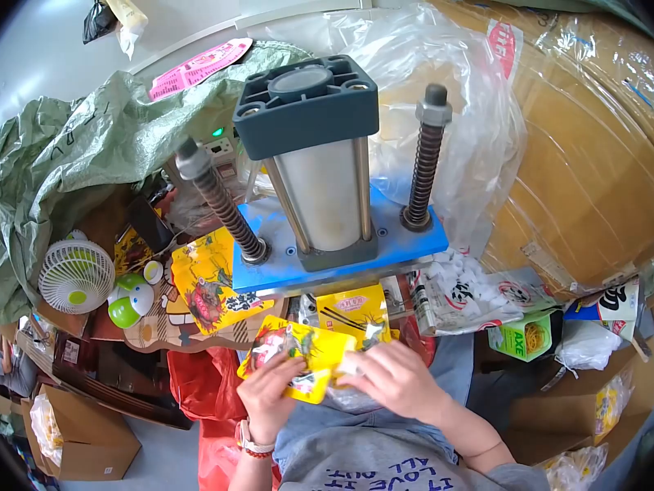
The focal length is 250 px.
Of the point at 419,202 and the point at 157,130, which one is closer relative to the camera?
the point at 419,202

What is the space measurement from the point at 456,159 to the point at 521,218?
157 mm

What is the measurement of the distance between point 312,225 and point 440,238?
14.6 cm

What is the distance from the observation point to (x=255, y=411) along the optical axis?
256mm

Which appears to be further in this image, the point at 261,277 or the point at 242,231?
the point at 261,277

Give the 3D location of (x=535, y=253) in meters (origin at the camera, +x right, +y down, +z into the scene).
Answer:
(0.275, 0.012, 0.246)

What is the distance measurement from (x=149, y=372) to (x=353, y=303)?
162.4 centimetres

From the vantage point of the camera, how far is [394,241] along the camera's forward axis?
25.6 cm

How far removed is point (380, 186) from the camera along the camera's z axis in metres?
0.273

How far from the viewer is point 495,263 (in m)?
0.333

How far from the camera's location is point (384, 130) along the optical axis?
216 millimetres

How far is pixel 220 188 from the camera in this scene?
0.606 feet

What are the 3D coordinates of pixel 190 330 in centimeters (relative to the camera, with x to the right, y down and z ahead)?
(-31.0, 19.3, 48.5)

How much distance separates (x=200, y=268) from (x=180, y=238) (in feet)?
0.701

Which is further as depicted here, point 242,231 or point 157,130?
point 157,130

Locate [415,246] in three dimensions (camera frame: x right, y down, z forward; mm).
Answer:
(93, 1, 251)

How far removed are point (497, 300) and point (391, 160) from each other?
0.372 meters

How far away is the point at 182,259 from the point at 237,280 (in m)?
0.309

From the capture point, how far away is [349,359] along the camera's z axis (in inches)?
10.61

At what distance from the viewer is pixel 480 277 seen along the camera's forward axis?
0.419 m

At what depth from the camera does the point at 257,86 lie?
0.135 metres
